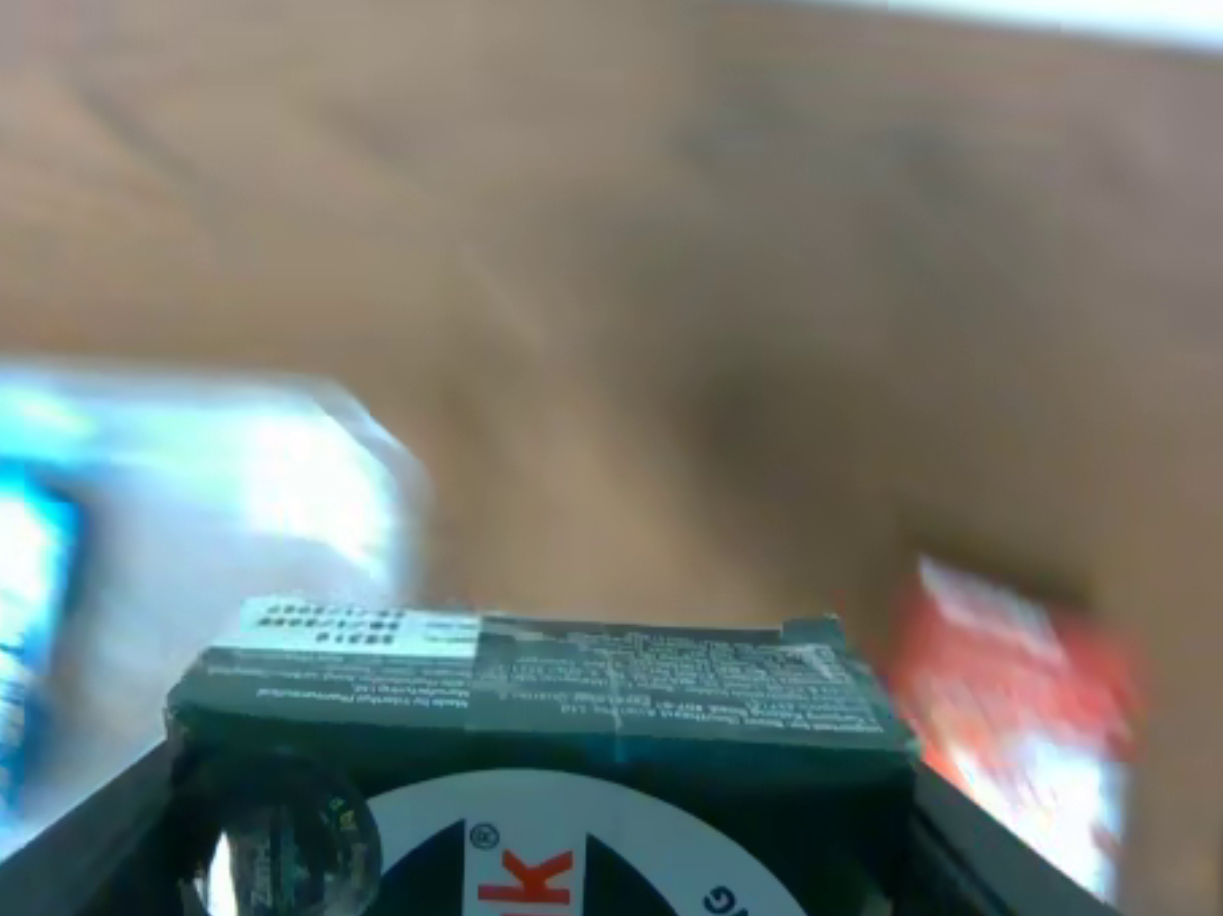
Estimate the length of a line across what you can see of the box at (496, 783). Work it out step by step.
Real size ~ 6.4 cm
Opposite edges: (174, 773), (911, 796)
Apparent size = sqrt((911 - 174)**2 + (796 - 773)**2) = 737 px
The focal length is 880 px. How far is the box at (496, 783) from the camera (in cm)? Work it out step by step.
Distance = focal length * real size / apparent size = 880 * 6.4 / 737 = 7.6 cm
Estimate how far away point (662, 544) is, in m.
0.313
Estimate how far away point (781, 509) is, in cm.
31.7
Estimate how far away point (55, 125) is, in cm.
35.5
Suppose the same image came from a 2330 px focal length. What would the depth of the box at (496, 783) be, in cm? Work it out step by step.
Distance = focal length * real size / apparent size = 2330 * 6.4 / 737 = 20.2 cm
